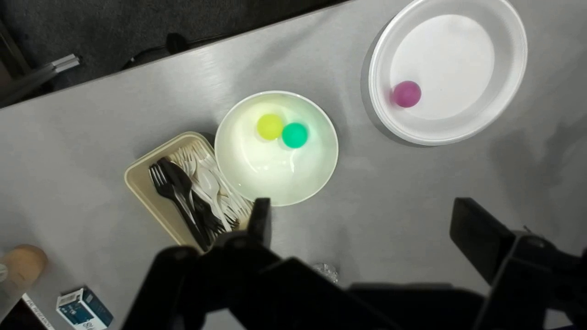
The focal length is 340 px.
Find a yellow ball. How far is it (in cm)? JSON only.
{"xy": [269, 127], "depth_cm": 50.3}
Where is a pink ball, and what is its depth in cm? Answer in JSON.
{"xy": [407, 94], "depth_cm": 48.9}
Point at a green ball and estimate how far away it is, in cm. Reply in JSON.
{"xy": [295, 136], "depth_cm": 50.5}
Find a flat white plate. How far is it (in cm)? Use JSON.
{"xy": [447, 59], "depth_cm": 50.2}
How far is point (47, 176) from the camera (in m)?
0.57
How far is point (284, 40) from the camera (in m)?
0.49
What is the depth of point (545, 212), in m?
0.62
